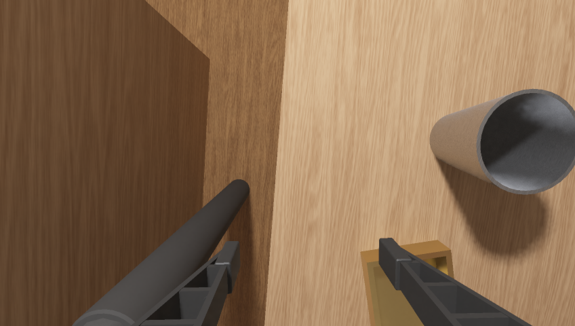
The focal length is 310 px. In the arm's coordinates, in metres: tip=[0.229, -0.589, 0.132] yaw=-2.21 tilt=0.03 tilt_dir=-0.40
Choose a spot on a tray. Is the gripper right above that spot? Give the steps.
Tray: pixel (387, 295)
Going straight down, the gripper lands at: (297, 184)
Offset right in the image ≈ 0.100 m
Offset up in the image ≈ -0.128 m
Image right, in the arm's axes = (cos(yaw), sin(yaw)) = (cos(-2.21), sin(-2.21)) = (-0.597, -0.803)
Image up, in the arm's axes = (-sin(yaw), cos(yaw)) = (0.803, -0.597)
Move = offset right × image right + offset up × image up = 0.100 × (-0.597, -0.803) + (-0.128) × (0.803, -0.597) = (-0.162, -0.004) m
New position = tip + move = (0.229, -0.589) + (-0.162, -0.004) = (0.067, -0.593) m
Distance to move = √((-0.162)² + (-0.004)²) = 0.162 m
Lined up (within 0.02 m)? 0.162 ≥ 0.02, so no
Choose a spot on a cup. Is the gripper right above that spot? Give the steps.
Cup: pixel (510, 140)
Going straight down, the gripper lands at: (297, 184)
Offset right in the image ≈ 0.201 m
Offset up in the image ≈ 0.046 m
Image right, in the arm's axes = (cos(yaw), sin(yaw)) = (cos(-2.21), sin(-2.21)) = (-0.597, -0.803)
Image up, in the arm's axes = (-sin(yaw), cos(yaw)) = (0.803, -0.597)
Move = offset right × image right + offset up × image up = 0.201 × (-0.597, -0.803) + 0.046 × (0.803, -0.597) = (-0.083, -0.189) m
New position = tip + move = (0.229, -0.589) + (-0.083, -0.189) = (0.146, -0.778) m
Distance to move = √((-0.083)² + (-0.189)²) = 0.206 m
Lined up (within 0.02 m)? 0.206 ≥ 0.02, so no
